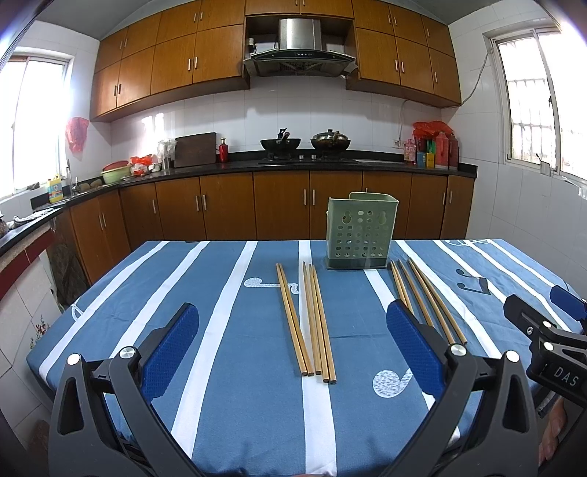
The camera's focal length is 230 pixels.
Need depth of the striped tablecloth near (220, 330) from the camera. 0.9 ft
Not the pixel distance, the real one: how far is the spot at pixel (177, 233) from the striped tablecloth near (220, 330)? 5.0 ft
Which lies at the greater depth: the spot at pixel (462, 336) or the spot at pixel (177, 233)? the spot at pixel (177, 233)
Work out how far the spot at pixel (278, 53) is from the camera's viewpoint. 4.1 ft
The spot at pixel (209, 158): less than 12 ft from camera? yes
What is the distance between the camera and the spot at pixel (458, 111)? 5.1 ft
Is the spot at pixel (443, 189) out past 2 ft from the camera? yes
